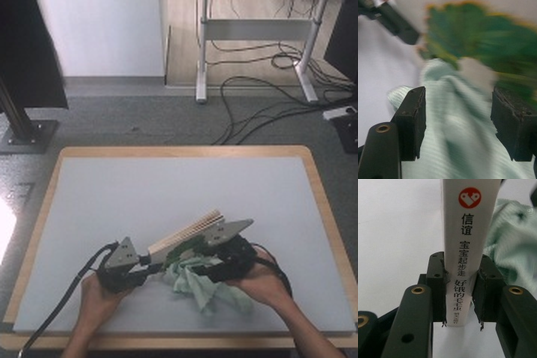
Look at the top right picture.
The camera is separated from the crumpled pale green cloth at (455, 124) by 14.7cm.
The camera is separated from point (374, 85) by 19.8cm.
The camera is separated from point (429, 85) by 15.9cm.
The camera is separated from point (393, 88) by 19.4cm.
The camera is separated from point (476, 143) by 13.9cm.
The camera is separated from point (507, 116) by 8.2cm.
